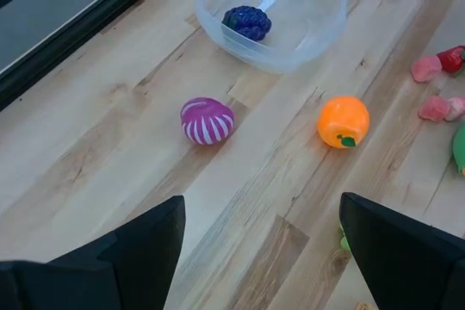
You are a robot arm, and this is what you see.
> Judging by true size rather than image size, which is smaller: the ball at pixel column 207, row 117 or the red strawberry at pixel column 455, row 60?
The red strawberry
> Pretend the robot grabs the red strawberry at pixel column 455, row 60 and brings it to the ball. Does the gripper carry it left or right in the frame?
Left
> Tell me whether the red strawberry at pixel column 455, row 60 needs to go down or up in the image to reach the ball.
Down
